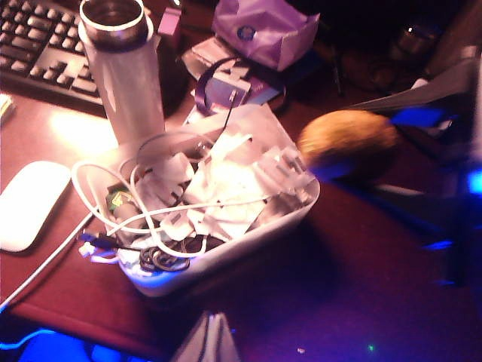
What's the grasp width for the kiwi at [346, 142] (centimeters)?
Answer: Close to 7.0 cm.
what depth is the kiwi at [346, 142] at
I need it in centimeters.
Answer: Its depth is about 23.4 cm.
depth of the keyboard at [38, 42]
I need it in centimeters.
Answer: Estimated at 49.1 cm.
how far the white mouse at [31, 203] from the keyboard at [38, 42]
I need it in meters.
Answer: It comes to 0.248 m.
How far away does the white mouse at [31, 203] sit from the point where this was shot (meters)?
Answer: About 0.396 m from the camera.
